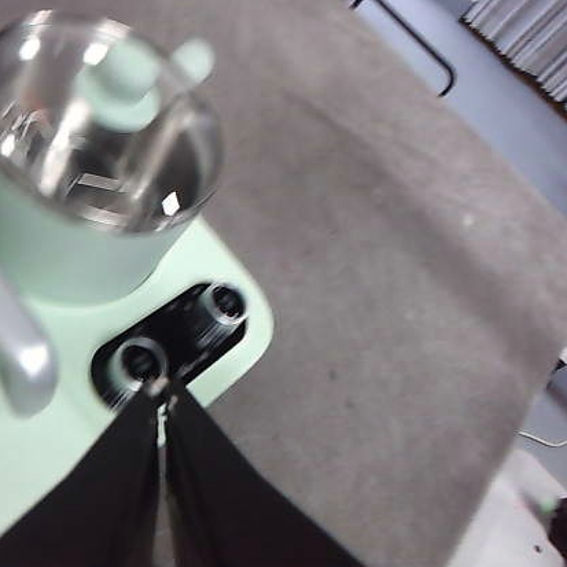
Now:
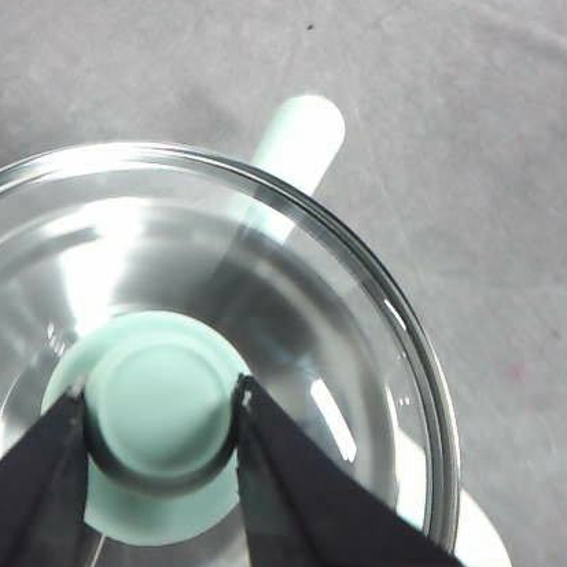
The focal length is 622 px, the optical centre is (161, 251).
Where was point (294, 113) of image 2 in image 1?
[182, 50]
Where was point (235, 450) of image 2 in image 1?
on the gripper
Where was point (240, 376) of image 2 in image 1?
moved
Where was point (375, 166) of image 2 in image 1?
hidden
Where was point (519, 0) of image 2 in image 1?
[305, 87]
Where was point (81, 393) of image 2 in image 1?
moved
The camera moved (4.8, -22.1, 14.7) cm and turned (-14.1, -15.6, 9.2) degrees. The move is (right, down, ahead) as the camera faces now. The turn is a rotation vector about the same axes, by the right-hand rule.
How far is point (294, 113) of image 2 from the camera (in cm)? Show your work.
Same point in image 1: (182, 50)
Lens distortion: small
Corrected for the turn = (182, 50) rotated by (14.1, 15.6, -9.2) degrees = (319, -168)
Disparity in y = -168 - 113 = -281 px
Pixels from centre = -168 - 251 = -419 px
Depth = (focal length * move down - pixels from centre * move ahead) / disparity = (622 * (-22.1) - (-419) * 14.7) / (-281) = (-13746.2 - (-6159.3)) / (-281) = -7586.9 / (-281) = 27.0 cm
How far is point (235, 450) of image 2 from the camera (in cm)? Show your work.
Same point in image 1: it moves with the camera, so can't triangulate
Estimated depth ≈ 9.7 cm
